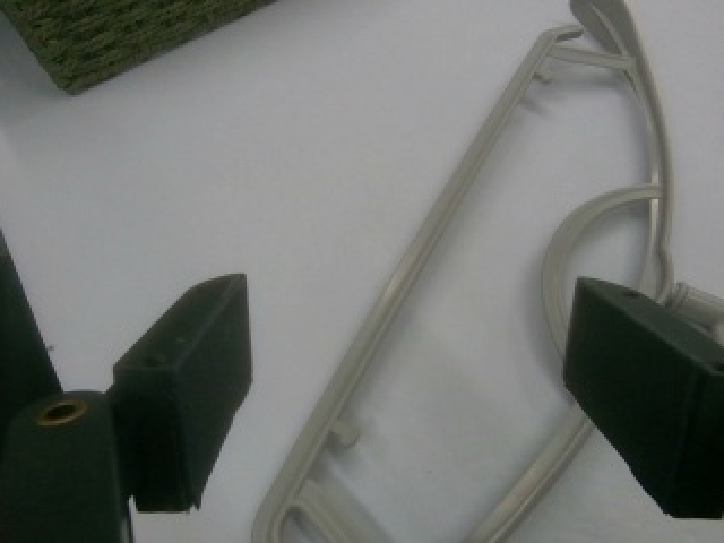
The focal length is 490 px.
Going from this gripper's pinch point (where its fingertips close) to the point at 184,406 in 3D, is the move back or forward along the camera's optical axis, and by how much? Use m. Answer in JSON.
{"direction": "back", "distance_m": 0.043}

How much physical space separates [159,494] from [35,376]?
0.962 feet

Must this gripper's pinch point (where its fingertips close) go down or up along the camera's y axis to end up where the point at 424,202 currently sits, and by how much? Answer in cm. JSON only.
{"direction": "up", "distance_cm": 4.3}

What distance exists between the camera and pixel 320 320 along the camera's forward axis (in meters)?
0.225

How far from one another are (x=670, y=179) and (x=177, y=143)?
0.275 metres

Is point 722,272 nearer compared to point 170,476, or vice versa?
point 170,476

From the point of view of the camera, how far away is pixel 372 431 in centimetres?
19.5

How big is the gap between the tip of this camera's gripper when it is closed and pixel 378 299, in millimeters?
115

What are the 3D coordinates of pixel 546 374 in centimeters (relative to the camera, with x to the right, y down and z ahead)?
(7.6, 4.2, 20.2)

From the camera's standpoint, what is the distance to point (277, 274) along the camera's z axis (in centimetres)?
24.1

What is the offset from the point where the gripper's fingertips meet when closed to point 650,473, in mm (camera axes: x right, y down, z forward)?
(35, 25, -37)

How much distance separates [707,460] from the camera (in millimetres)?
69

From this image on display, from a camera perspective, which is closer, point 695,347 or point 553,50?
point 695,347

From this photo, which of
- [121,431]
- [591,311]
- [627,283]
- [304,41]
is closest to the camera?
[121,431]

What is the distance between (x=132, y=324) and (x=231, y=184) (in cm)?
9.4

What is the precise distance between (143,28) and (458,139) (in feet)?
0.769

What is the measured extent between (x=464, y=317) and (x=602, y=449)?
73mm

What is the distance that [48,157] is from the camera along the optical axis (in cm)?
30.5

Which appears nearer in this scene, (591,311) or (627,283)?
(591,311)

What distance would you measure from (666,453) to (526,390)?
0.428 ft

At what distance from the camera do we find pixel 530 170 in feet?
0.872

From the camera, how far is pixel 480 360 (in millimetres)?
207

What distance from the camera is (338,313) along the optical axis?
226mm

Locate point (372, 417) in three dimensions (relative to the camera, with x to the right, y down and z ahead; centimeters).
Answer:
(0.4, 5.9, 19.8)

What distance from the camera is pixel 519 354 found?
20.8cm

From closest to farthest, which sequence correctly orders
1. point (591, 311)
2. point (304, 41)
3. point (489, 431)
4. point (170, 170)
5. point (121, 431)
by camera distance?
point (121, 431) < point (591, 311) < point (489, 431) < point (170, 170) < point (304, 41)

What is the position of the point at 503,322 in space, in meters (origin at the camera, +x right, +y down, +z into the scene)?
(0.062, 0.022, 0.217)
